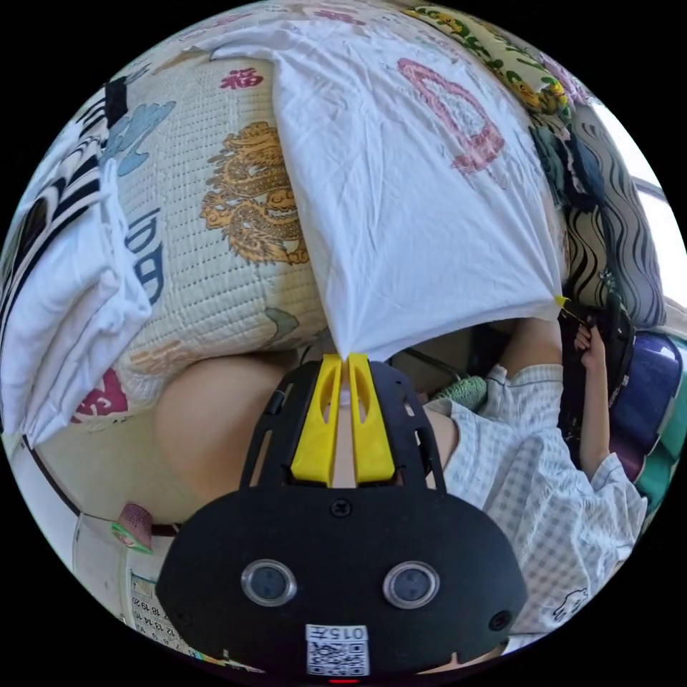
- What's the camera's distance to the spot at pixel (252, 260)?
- 0.162 meters.
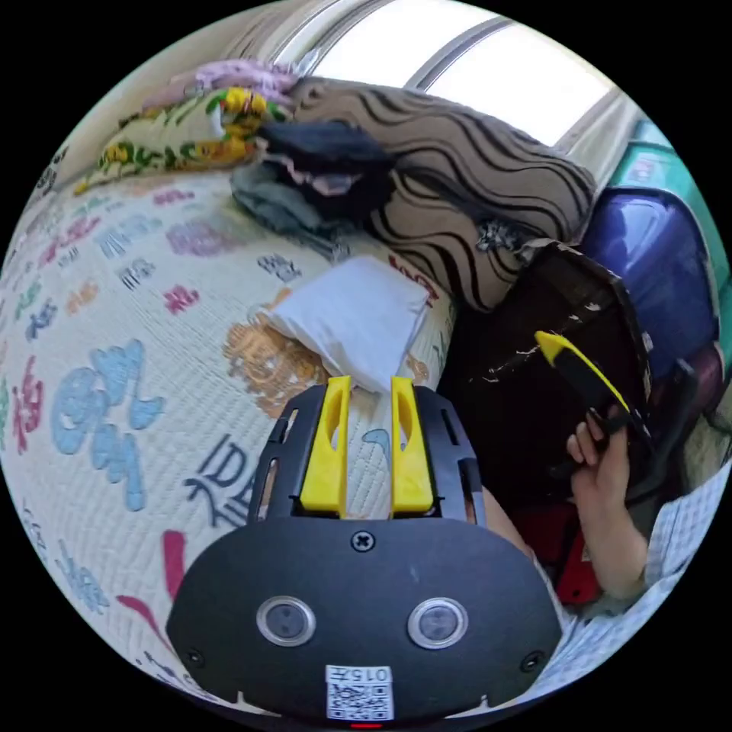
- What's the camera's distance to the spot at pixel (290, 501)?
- 0.060 meters.
